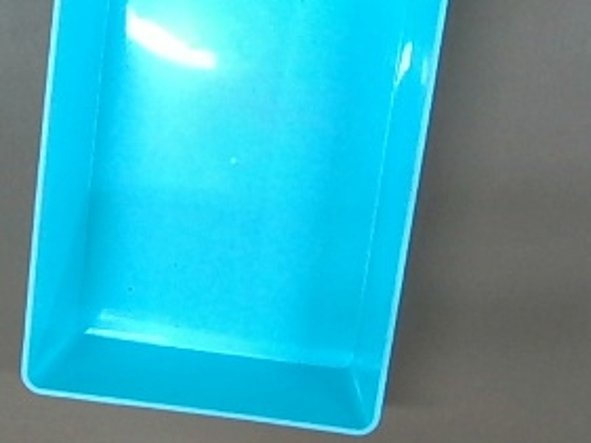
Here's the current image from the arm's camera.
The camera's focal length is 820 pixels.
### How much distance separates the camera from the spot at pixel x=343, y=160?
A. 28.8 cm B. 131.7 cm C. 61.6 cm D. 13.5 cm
C

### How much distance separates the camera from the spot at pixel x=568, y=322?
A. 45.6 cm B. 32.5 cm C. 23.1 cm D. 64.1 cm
D

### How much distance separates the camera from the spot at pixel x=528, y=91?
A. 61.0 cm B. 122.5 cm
A

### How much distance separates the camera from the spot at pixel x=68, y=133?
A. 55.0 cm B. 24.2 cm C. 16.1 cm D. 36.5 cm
A

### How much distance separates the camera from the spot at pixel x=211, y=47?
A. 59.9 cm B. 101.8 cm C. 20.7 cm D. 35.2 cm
A

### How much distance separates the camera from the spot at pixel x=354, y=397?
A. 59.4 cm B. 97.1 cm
A

